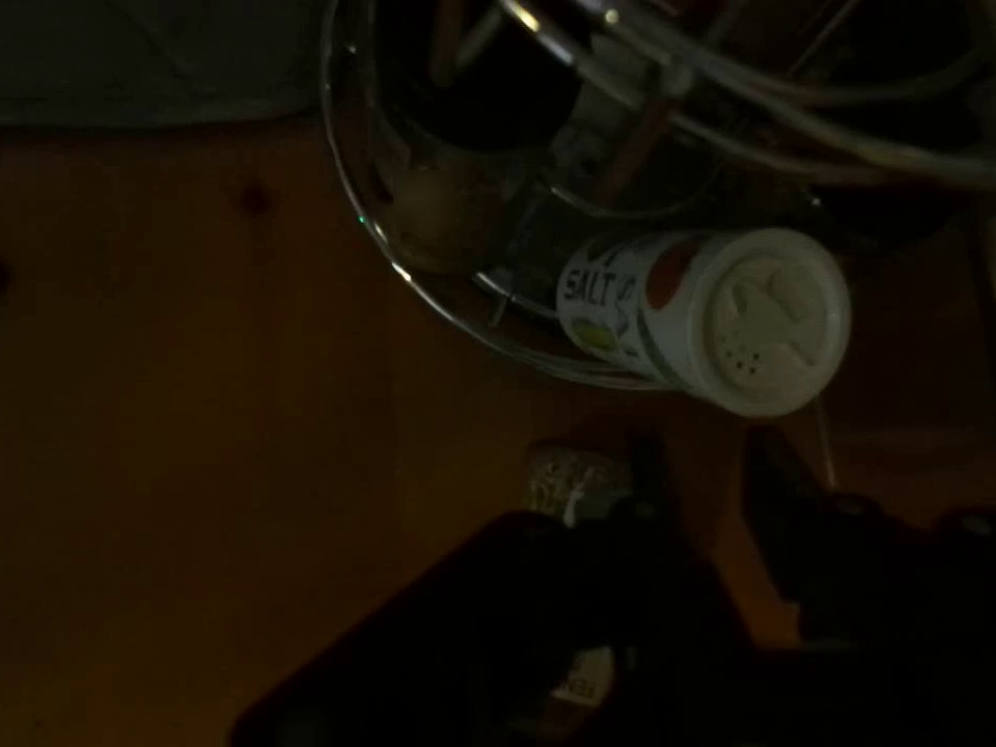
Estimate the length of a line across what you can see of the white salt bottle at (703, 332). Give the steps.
Real span ~ 3.7 cm
Edges: (703, 231), (703, 399)
Span in the image = 399 - 231 = 168 px
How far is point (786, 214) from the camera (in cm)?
19.3
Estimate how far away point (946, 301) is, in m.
0.31
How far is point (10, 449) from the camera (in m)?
0.21
